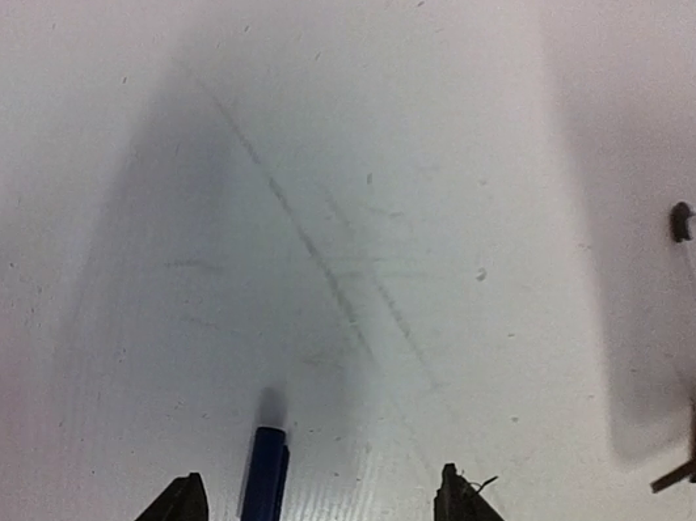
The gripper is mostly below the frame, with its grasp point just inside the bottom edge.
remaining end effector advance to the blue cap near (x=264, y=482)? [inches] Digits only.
1.5
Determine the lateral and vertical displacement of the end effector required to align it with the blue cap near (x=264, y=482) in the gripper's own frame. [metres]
left: 0.023 and down: 0.047
